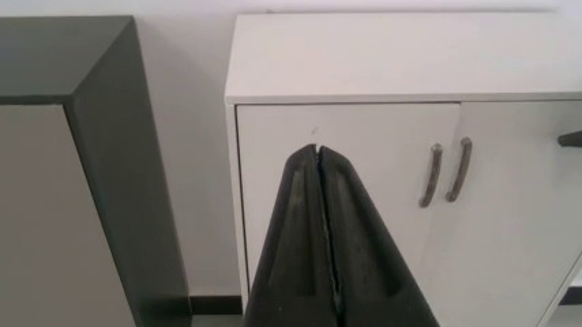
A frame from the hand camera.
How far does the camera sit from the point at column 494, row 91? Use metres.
0.503 metres

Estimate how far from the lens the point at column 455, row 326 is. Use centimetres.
74.8 centimetres

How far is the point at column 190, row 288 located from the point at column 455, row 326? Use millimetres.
623 millimetres

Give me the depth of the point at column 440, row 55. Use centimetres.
59.0 centimetres

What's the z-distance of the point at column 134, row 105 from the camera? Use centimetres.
70.1 centimetres

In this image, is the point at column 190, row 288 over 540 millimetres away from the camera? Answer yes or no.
yes

